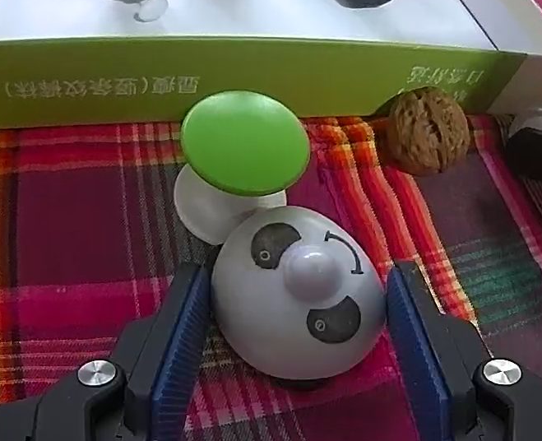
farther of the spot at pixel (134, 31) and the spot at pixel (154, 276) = the spot at pixel (134, 31)
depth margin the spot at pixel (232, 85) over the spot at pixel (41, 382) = 0.04 m
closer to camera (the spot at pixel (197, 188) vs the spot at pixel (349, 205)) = the spot at pixel (197, 188)
